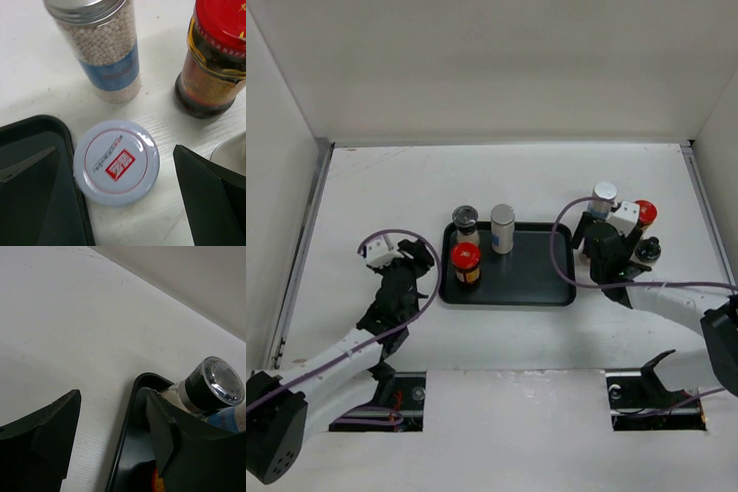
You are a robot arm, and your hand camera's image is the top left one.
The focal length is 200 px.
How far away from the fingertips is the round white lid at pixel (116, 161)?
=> 11 mm.
